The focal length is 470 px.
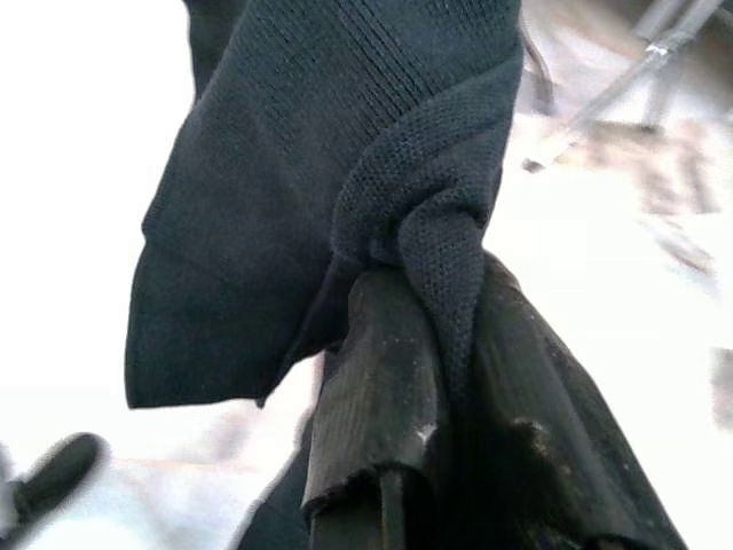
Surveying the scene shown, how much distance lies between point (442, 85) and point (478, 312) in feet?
0.115

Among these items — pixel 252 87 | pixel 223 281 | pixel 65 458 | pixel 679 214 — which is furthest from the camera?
pixel 679 214

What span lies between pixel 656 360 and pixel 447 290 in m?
1.002

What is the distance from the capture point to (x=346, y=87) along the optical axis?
7.7 cm

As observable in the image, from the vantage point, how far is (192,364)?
140 mm

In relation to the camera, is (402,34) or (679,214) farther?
(679,214)

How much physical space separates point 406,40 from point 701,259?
119.0cm

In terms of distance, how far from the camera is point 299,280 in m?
0.121

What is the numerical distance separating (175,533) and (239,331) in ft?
2.148

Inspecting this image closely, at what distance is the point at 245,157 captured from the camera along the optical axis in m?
0.109

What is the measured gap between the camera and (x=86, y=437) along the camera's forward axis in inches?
23.66

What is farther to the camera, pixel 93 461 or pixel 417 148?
pixel 93 461

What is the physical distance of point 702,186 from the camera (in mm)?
1114

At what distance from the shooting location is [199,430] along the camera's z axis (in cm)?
70.1

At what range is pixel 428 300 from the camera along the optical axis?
0.211 feet

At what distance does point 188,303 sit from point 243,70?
0.069 metres

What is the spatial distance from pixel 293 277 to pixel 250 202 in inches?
0.87

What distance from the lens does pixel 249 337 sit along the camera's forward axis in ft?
0.442

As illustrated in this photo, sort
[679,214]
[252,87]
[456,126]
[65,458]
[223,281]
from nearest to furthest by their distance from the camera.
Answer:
[456,126], [252,87], [223,281], [65,458], [679,214]

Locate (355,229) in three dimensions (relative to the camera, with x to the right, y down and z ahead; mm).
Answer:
(-2, -7, 75)

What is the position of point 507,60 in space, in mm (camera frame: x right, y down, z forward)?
(22, -33, 74)

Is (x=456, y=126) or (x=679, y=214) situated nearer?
(x=456, y=126)

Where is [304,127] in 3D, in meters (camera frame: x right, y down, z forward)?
(-0.012, -0.027, 0.089)
